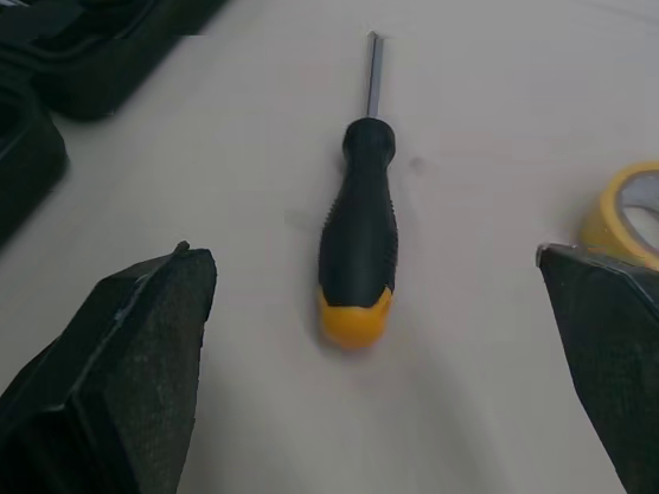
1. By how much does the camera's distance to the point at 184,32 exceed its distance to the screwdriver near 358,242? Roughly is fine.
8 centimetres.
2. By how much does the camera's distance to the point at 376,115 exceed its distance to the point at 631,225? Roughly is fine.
5 centimetres.
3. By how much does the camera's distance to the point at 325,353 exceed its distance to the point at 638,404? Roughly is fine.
9 centimetres.
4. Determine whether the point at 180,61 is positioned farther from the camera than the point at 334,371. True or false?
True.
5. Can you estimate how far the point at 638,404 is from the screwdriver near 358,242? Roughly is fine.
10 centimetres.
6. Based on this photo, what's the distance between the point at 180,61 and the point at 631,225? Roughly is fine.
21 centimetres.
